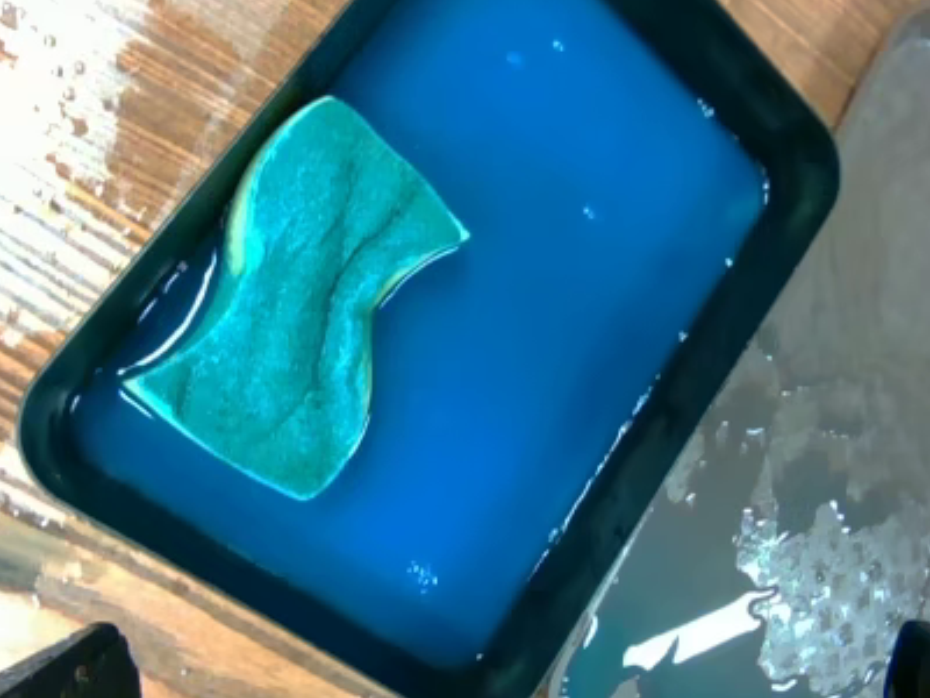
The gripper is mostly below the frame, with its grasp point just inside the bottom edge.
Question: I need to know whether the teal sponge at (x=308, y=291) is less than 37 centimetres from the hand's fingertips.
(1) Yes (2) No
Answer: 1

